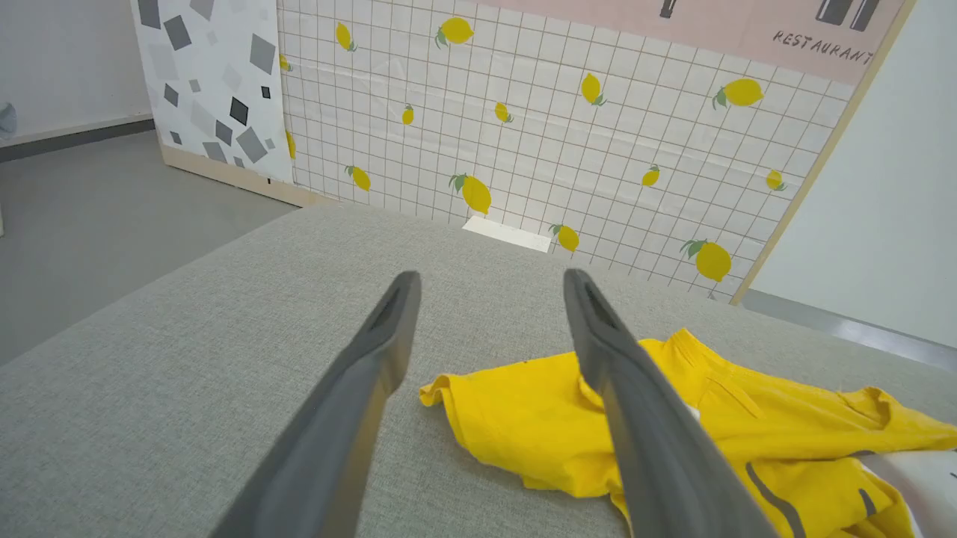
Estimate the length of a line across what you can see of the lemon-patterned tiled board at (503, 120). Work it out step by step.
True size: about 120.4 cm
Edge pixels: (284, 64), (793, 195)
Size in the image = sqrt((793 - 284)^2 + (195 - 64)^2) = 526 px
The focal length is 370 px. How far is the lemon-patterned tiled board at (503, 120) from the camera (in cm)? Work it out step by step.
Depth = focal length * true size / size in the image = 370 * 120.4 / 526 = 84.7 cm
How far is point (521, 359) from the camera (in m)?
0.26
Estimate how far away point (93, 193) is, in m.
1.02
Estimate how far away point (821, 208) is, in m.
0.87
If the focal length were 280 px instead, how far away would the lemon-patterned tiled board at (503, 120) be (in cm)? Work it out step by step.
Depth = focal length * true size / size in the image = 280 * 120.4 / 526 = 64.1 cm
